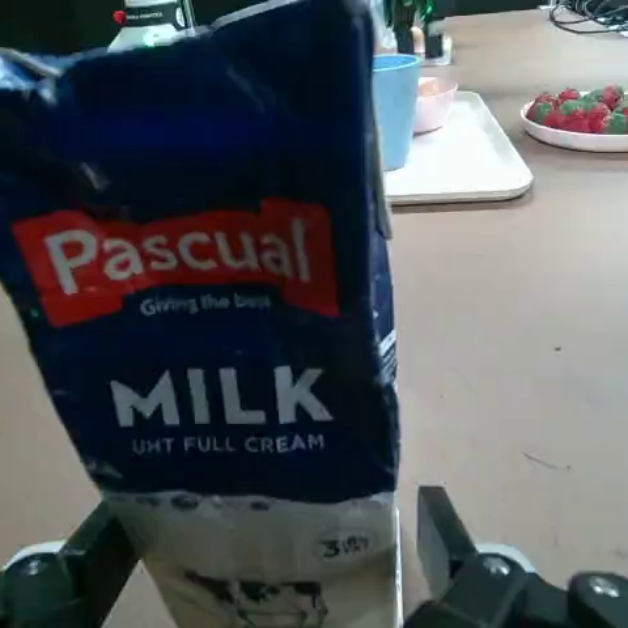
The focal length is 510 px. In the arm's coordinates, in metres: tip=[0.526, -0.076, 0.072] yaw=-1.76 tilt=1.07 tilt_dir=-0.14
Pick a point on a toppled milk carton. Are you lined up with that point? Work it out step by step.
Toppled milk carton: pixel (172, 203)
Where the gripper would land if it went straight down: (308, 603)
Offset right in the picture ~ -0.001 m
Offset up in the picture ~ -0.025 m (measured in the arm's xy plane; from this camera angle, the point appears above the landing spot)
Picture right, in the arm's axes = (cos(yaw), sin(yaw)) = (cos(-1.76), sin(-1.76)) = (-0.188, -0.982)
Picture up, in the arm's axes = (-sin(yaw), cos(yaw)) = (0.982, -0.188)
Move = offset right * picture right + offset up * picture up = -0.001 * (-0.188, -0.982) + (-0.025) * (0.982, -0.188) = (-0.024, 0.006) m
Target = tip + move = (0.526, -0.076) + (-0.024, 0.006) = (0.502, -0.070) m
Distance to move = sqrt((-0.024)**2 + 0.006**2) = 0.025 m
Lined up (within 0.02 m)? 0.025 >= 0.02, so no
